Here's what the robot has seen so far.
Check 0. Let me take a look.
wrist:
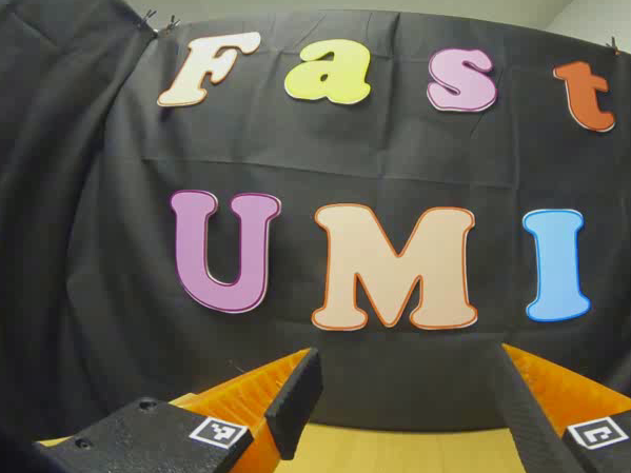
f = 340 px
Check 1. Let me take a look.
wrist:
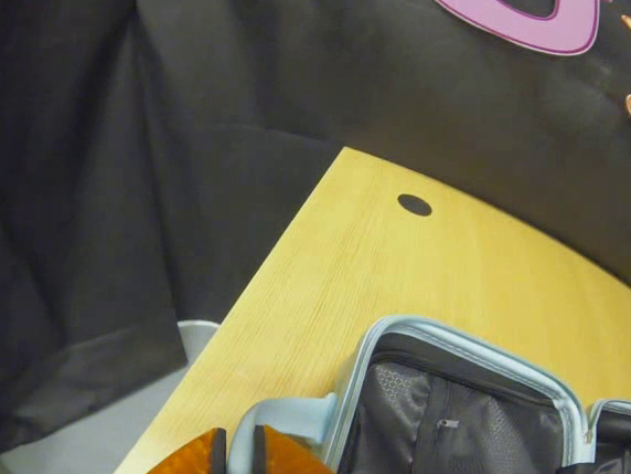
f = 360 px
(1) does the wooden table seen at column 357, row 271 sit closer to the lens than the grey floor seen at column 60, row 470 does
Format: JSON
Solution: {"value": true}
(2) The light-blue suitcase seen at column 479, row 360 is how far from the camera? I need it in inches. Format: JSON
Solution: {"value_in": 7.9}
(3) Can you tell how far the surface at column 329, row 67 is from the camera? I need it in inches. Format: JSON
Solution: {"value_in": 19.4}
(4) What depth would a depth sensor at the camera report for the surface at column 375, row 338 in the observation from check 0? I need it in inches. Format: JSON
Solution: {"value_in": 26.0}
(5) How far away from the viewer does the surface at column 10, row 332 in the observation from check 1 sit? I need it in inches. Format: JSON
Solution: {"value_in": 18.2}
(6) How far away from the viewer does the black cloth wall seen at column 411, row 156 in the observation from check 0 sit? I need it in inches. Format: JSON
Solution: {"value_in": 28.0}
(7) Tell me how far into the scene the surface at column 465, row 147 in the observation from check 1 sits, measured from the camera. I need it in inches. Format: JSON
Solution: {"value_in": 20.4}
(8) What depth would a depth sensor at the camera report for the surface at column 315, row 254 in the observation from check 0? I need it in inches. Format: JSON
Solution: {"value_in": 28.0}
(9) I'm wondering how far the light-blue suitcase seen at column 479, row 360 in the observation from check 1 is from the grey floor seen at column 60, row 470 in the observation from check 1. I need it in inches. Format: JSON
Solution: {"value_in": 34.4}
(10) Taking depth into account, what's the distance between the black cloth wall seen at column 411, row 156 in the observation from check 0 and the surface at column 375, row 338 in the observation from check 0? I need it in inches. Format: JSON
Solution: {"value_in": 18.0}
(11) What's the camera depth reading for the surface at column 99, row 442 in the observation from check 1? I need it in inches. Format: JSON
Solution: {"value_in": 22.2}
